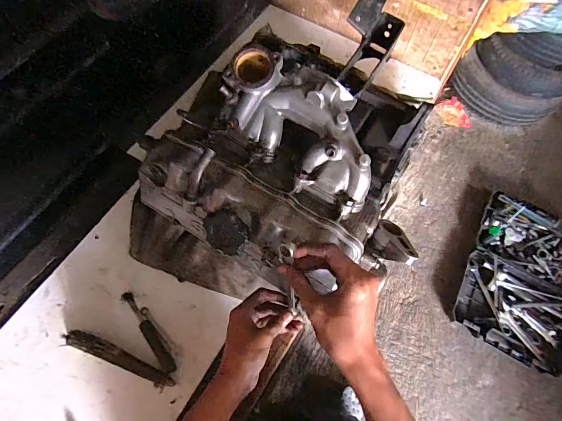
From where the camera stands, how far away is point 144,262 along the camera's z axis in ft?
2.284

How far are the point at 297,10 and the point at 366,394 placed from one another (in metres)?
1.016

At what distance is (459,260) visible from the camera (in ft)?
4.546

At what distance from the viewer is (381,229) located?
0.491m

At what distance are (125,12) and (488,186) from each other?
1.580 m

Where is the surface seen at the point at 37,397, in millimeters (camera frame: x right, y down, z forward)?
(-406, 312, 615)

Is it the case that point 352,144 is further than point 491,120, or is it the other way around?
point 491,120

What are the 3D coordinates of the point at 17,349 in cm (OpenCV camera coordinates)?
(-46.6, 24.6, 65.0)

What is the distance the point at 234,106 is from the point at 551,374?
141.9 cm

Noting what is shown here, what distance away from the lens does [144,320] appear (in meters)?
0.669

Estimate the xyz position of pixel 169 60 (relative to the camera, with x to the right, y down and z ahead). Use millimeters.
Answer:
(-235, -318, 748)

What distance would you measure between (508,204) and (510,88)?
1.733 feet

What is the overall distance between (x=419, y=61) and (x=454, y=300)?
88.6 centimetres

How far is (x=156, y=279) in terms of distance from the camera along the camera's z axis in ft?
2.311

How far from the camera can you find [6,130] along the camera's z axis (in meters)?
0.557

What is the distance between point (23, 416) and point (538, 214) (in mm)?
1717

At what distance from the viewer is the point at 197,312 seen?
68.5 cm

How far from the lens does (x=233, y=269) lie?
0.666 m

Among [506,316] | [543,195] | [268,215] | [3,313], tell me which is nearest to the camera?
[268,215]

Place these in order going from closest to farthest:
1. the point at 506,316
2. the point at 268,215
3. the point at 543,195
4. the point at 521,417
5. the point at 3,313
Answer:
1. the point at 268,215
2. the point at 3,313
3. the point at 521,417
4. the point at 506,316
5. the point at 543,195

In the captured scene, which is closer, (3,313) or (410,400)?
(3,313)

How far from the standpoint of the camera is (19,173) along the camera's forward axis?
61.5 centimetres

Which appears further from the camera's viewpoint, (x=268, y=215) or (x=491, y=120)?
(x=491, y=120)
